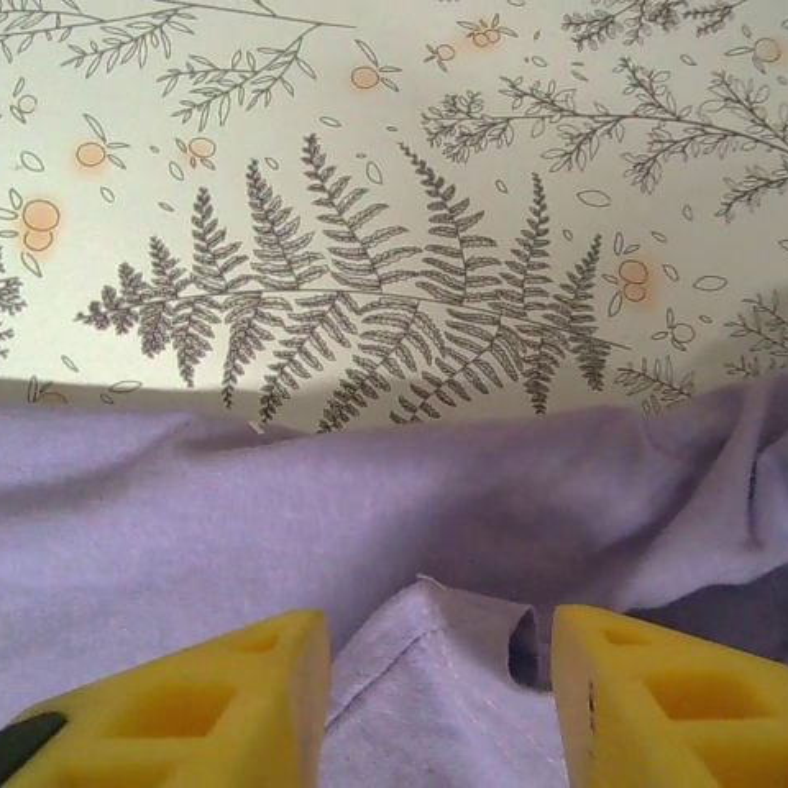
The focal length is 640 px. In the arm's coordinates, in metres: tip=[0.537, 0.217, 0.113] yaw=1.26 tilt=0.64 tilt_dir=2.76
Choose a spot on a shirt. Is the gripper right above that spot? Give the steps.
Shirt: pixel (445, 649)
Going straight down, the gripper lands at: (428, 600)
Gap right in the picture: about 0.003 m
Gap up in the picture: about -0.010 m
Picture right, in the arm's axes = (cos(yaw), sin(yaw)) = (cos(1.26), sin(1.26)) = (0.306, 0.952)
Picture up, in the arm's axes = (-sin(yaw), cos(yaw)) = (-0.952, 0.306)
Move = gap right * picture right + gap up * picture up = 0.003 * (0.306, 0.952) + (-0.010) * (-0.952, 0.306) = (0.010, 0.000) m
Target = tip + move = (0.537, 0.217) + (0.010, 0.000) = (0.547, 0.217) m
Length of the move = sqrt(0.010^2 + 0.000^2) = 0.010 m
Lined up (within 0.02 m)? 0.010 < 0.02, so yes
